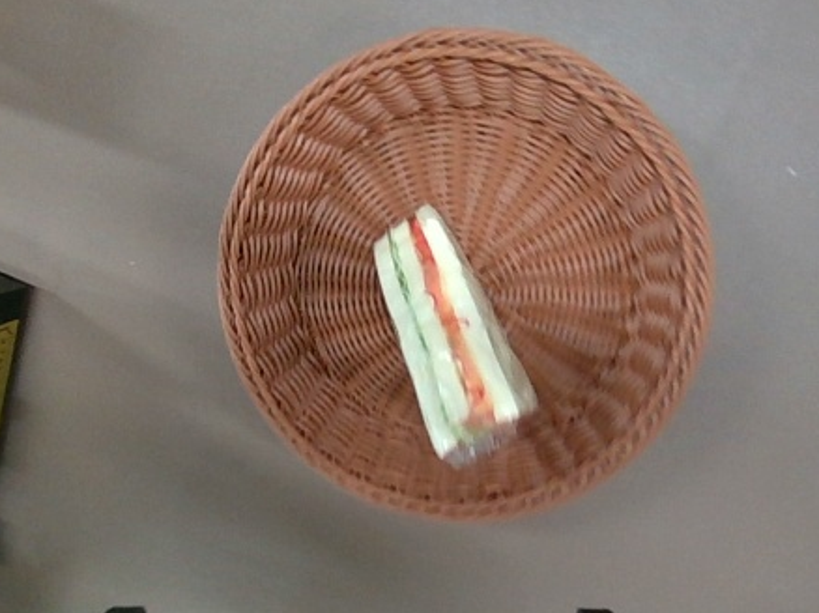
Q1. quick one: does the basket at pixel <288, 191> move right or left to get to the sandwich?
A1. right

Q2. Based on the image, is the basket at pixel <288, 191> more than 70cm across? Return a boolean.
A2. false

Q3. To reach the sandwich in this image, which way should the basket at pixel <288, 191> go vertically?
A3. down

